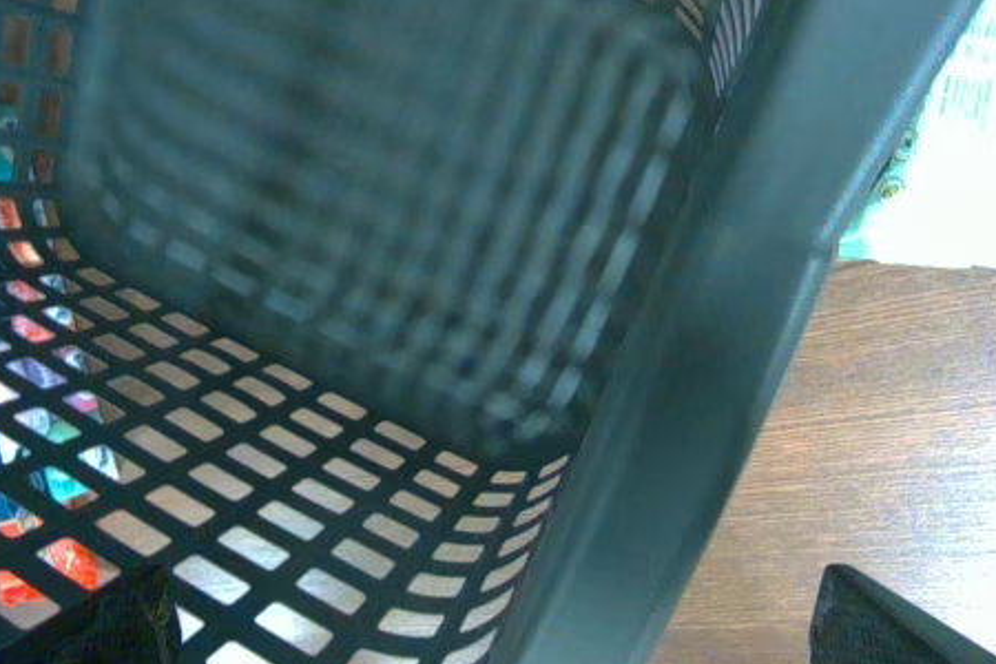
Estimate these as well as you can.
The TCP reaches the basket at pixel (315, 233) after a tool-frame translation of 10.3 centimeters left, 4.1 centimeters down and 31.4 centimeters forward.
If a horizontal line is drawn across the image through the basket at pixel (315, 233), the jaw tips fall below it.
